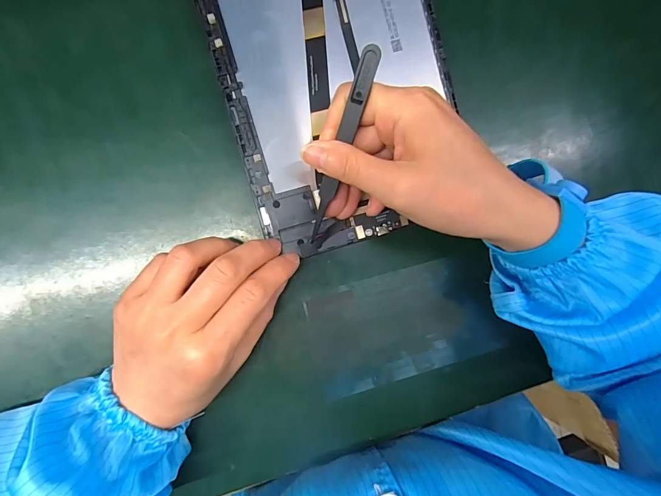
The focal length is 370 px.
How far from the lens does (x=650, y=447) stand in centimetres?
20.7

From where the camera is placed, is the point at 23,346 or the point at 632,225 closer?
the point at 632,225

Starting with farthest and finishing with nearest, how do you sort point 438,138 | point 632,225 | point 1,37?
point 1,37 > point 632,225 > point 438,138

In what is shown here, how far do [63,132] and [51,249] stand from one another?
80 millimetres

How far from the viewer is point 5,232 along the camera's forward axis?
246 millimetres

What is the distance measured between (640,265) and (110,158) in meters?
0.329

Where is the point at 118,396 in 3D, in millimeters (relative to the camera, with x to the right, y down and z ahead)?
(-124, 87, 215)

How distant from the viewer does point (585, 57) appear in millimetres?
302

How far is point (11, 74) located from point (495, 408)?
18.80 inches

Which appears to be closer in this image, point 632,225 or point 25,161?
point 632,225

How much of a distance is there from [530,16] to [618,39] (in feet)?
0.275

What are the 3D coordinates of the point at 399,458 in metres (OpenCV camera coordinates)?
(0.046, 0.139, 0.243)

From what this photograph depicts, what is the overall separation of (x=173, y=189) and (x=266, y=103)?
8.9cm

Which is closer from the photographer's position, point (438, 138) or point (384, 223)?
point (438, 138)

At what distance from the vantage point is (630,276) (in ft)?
0.638

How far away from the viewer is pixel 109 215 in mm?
255

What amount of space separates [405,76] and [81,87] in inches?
8.69

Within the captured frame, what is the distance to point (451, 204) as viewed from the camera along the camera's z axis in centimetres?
18.8

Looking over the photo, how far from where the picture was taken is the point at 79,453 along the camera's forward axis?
0.195 meters

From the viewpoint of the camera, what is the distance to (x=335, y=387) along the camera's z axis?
28.2 cm

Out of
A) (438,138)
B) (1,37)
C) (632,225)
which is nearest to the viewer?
(438,138)

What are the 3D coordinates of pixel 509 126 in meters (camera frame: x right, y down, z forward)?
(0.143, -0.097, 0.293)

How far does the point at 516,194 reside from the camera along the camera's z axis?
19.3 cm
